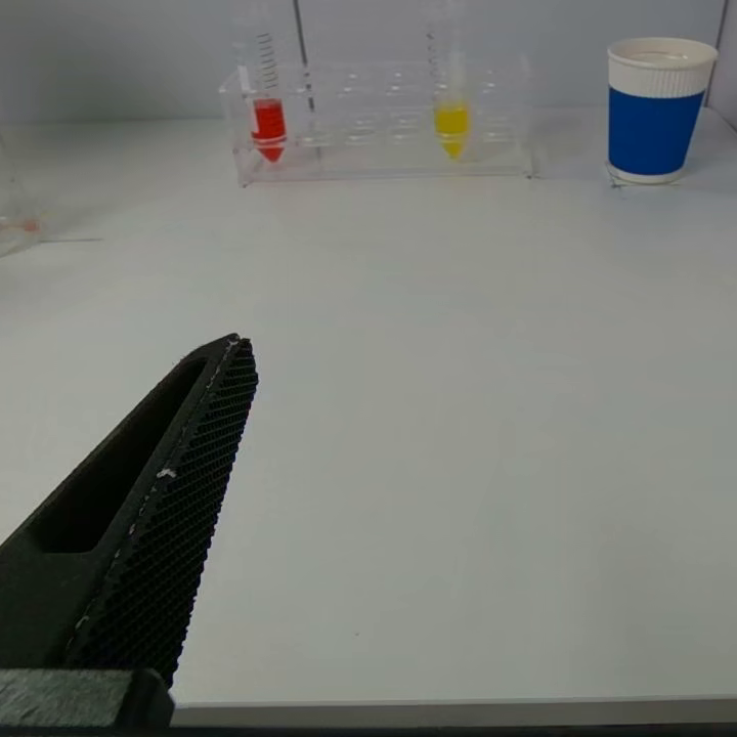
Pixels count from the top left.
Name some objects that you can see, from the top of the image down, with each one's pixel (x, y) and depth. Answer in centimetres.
1. blue paper cup: [658, 86], 46.1 cm
2. plastic centrifuge tube: [452, 114], 51.2 cm
3. clear test tube rack: [371, 120], 61.0 cm
4. plastic centrifuge tube: [268, 133], 52.6 cm

